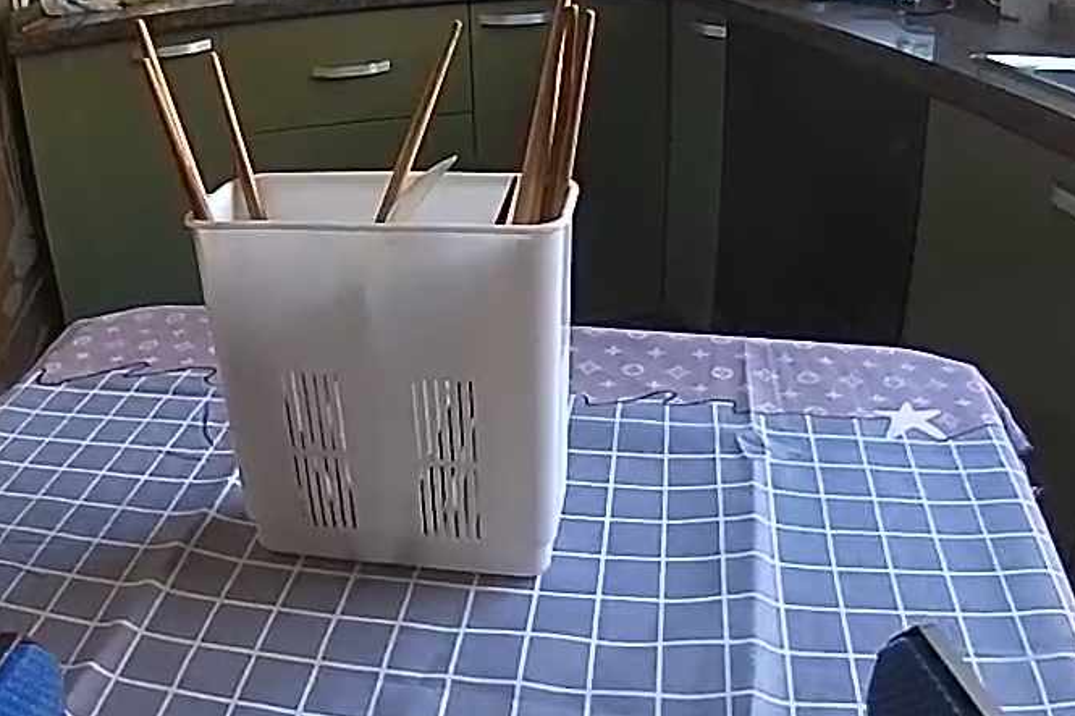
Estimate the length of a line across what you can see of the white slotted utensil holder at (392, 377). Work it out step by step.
Real size ≈ 13.6 cm
Edge pixels: (218, 363), (566, 376)
Size in pixels = √((566 - 218)² + (376 - 363)²) = 348 px
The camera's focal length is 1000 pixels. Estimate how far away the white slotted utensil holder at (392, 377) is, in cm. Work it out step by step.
Depth = focal length × real size / size in pixels = 1000 × 13.6 / 348 = 39.1 cm
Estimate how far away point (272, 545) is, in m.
0.435
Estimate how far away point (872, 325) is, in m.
1.291
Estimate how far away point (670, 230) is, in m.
2.043
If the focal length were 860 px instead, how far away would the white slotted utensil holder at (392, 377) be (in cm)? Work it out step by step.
Depth = focal length × real size / size in pixels = 860 × 13.6 / 348 = 33.6 cm
